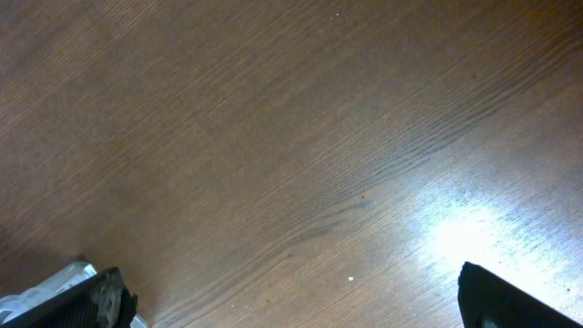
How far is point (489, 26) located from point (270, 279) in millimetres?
338

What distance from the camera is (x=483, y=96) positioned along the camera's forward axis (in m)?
0.330

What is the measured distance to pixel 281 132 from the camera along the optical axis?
0.322 metres

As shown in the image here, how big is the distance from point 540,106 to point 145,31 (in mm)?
400

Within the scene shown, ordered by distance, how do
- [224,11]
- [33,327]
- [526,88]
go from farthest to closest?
[526,88] > [224,11] > [33,327]

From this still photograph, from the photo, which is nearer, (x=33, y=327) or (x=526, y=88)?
(x=33, y=327)

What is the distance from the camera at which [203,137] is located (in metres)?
0.317

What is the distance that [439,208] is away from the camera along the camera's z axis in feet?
1.127

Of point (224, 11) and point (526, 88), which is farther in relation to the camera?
point (526, 88)

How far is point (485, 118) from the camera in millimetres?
333

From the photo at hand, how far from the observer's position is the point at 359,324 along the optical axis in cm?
35.7

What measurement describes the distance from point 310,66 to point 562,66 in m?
0.253

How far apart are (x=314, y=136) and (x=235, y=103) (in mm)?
85

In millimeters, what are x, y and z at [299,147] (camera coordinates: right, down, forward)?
(8, -17, 325)

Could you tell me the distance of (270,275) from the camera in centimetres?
34.2

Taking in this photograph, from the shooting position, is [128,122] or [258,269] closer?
[128,122]

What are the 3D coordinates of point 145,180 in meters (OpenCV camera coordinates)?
(-0.148, 0.017, 0.319)

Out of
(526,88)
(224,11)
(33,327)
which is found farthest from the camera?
(526,88)

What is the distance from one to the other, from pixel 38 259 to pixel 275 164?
0.880 feet

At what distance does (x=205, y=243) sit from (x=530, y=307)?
0.305 m

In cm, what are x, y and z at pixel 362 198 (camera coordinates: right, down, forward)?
(7.3, 3.6, 33.6)

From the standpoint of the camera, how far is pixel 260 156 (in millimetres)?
324

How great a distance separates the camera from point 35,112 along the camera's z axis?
0.304 metres
